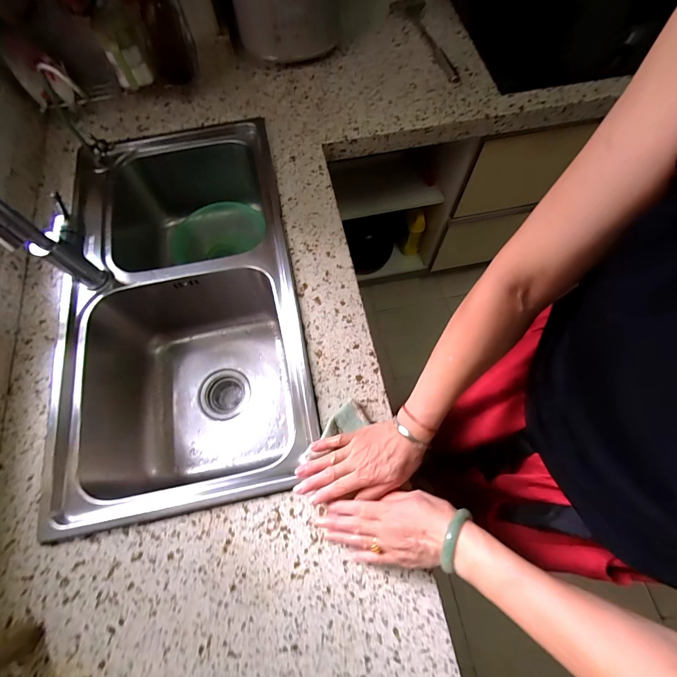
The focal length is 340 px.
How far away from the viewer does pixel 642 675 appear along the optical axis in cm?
24.0

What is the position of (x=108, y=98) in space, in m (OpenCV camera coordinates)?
(-0.501, -0.522, 0.742)

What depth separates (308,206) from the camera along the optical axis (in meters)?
0.659

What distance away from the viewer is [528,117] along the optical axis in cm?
76.2

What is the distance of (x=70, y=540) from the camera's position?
460 millimetres

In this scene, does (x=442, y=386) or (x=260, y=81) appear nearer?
(x=442, y=386)

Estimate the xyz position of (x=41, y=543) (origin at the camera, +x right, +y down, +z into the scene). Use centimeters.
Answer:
(-39.9, 27.5, 45.7)

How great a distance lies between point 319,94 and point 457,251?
714 mm

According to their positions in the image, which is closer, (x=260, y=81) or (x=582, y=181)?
(x=582, y=181)

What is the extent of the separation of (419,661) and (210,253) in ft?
2.894

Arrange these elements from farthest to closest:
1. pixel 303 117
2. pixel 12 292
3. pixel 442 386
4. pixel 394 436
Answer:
1. pixel 303 117
2. pixel 12 292
3. pixel 394 436
4. pixel 442 386

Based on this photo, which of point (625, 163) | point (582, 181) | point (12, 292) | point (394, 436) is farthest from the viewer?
point (12, 292)

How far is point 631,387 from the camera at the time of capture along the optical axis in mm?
280

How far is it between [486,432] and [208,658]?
1.571 feet

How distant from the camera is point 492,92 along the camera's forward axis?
76.8 cm

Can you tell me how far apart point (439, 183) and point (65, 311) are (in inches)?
39.68

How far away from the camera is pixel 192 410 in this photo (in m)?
0.737

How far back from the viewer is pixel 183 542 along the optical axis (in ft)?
1.500

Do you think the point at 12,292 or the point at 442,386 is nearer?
the point at 442,386

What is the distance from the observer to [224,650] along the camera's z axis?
41.5cm

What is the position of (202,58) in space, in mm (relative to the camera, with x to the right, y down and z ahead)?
(-306, -630, 766)

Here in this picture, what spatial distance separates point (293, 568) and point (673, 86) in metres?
0.560

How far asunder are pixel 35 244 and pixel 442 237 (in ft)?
3.534
